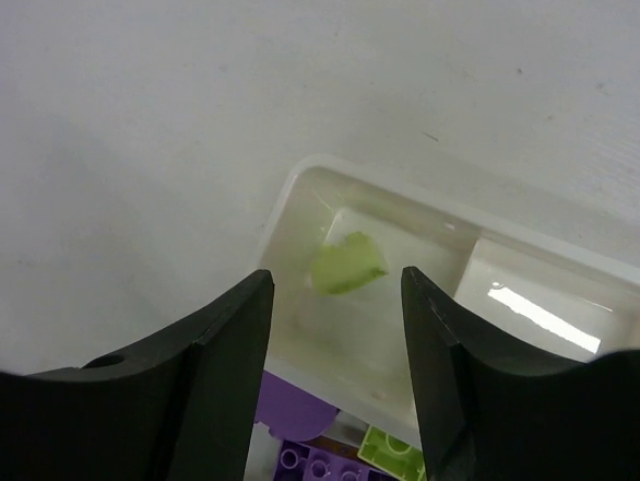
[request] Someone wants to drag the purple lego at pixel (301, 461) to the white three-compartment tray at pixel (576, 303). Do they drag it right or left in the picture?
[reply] right
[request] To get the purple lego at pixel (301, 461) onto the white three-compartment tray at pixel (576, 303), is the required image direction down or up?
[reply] up
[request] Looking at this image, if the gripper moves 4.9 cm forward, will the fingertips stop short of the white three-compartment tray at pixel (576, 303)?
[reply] No.
